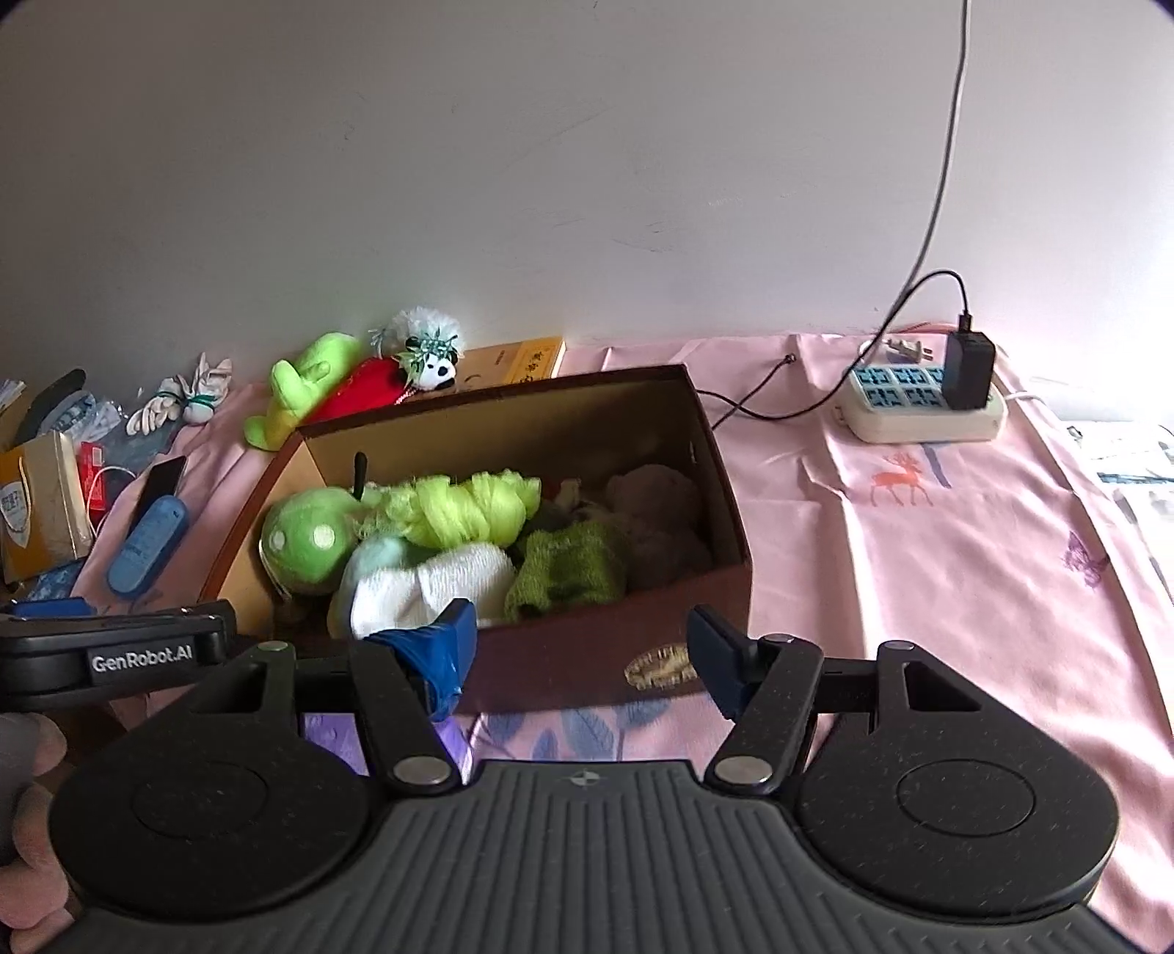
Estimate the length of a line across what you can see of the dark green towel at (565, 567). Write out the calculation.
Real size ≈ 6.4 cm
Opposite edges: (517, 577), (626, 555)
Size in the image = √((626 - 517)² + (577 - 555)²) = 111 px
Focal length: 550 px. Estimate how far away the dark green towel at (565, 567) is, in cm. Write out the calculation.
Depth = focal length × real size / size in the image = 550 × 6.4 / 111 = 31.7 cm
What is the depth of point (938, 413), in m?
0.425
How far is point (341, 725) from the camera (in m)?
0.223
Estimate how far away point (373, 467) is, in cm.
44.5
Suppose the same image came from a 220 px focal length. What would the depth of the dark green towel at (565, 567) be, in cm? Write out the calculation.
Depth = focal length × real size / size in the image = 220 × 6.4 / 111 = 12.7 cm
